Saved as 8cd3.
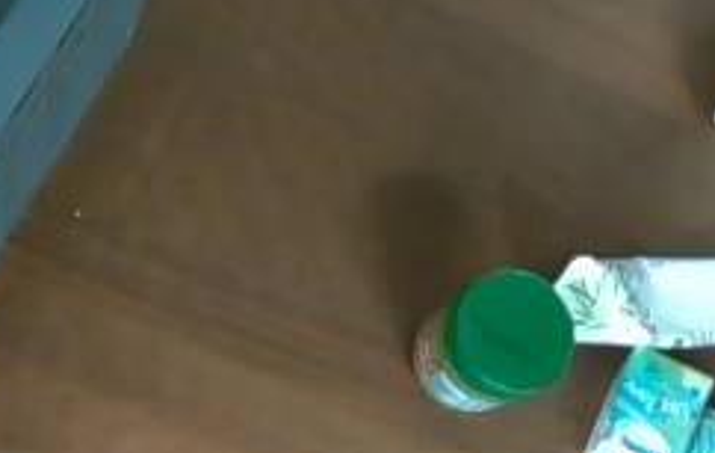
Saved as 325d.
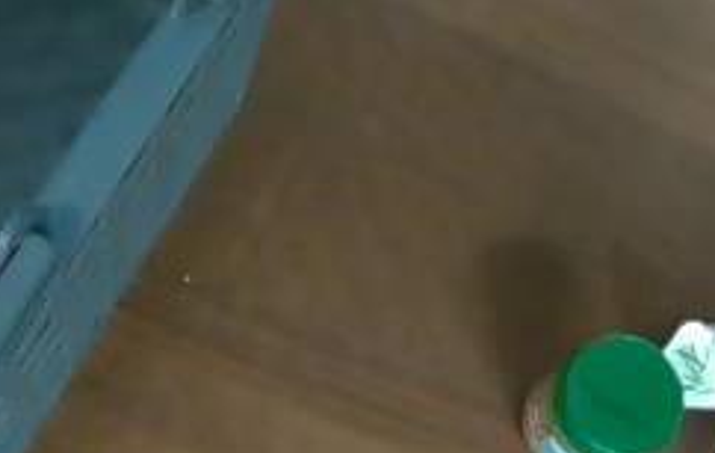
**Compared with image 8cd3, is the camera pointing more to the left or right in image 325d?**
Left.

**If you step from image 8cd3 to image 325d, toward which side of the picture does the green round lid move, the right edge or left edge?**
Right edge.

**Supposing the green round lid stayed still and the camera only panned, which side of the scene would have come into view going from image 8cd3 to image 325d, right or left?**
Left.

